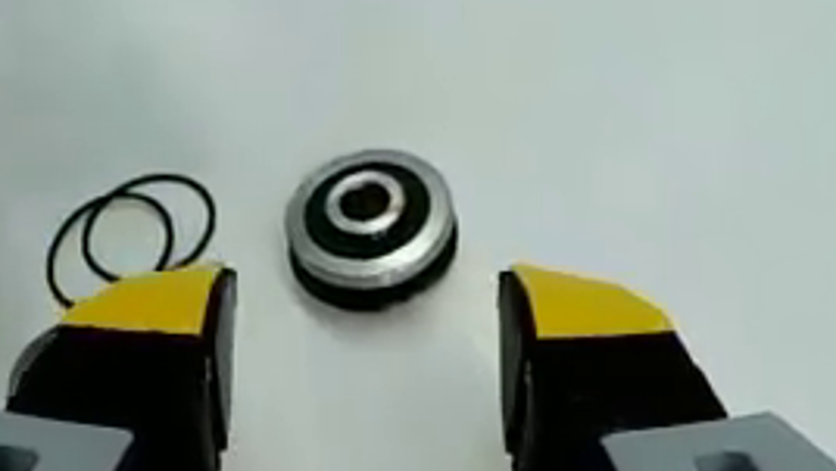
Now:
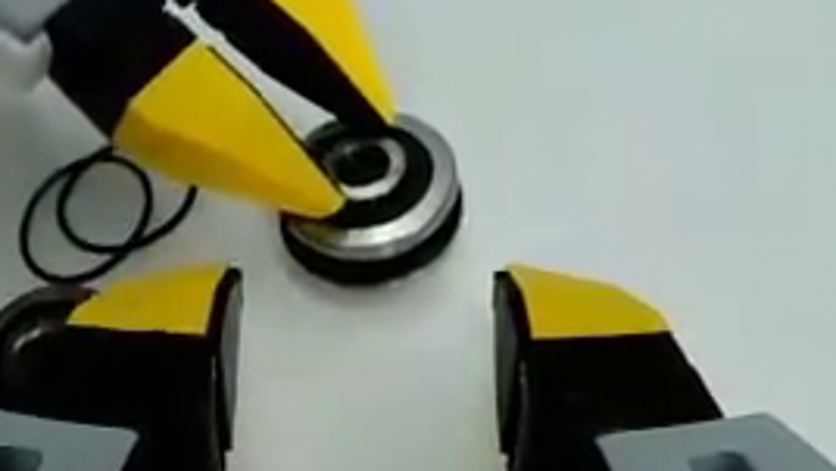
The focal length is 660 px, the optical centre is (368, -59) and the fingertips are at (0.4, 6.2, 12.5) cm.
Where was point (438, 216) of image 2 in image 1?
[435, 247]
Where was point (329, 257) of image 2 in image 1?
[331, 284]
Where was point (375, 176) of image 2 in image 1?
[377, 211]
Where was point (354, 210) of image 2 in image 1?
[356, 243]
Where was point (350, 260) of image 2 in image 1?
[353, 288]
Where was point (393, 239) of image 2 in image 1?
[393, 269]
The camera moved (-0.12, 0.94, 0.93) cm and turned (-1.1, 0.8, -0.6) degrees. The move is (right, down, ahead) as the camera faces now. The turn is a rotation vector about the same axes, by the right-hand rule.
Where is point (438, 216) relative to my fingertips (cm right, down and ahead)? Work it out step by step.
Same point in image 1: (435, 247)
Lens distortion: too large to triangulate
Estimated depth ~ 13.5 cm
Right of the camera ~ 1.5 cm
Down from the camera ~ 6.0 cm
Offset = (right, down, depth) - fingertips = (1.5, 6.0, 13.5) - (0.4, 6.2, 12.5) = (1.1, -0.2, 1.0) cm
Between the fingers? maybe
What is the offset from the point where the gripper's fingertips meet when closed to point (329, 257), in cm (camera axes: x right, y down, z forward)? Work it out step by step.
Same point in image 1: (331, 284)
Lens distortion: too large to triangulate
Estimated depth ~ 13.2 cm
Right of the camera ~ -0.9 cm
Down from the camera ~ 6.9 cm
Offset = (right, down, depth) - fingertips = (-0.9, 6.9, 13.2) - (0.4, 6.2, 12.5) = (-1.3, 0.7, 0.7) cm
Between the fingers? maybe
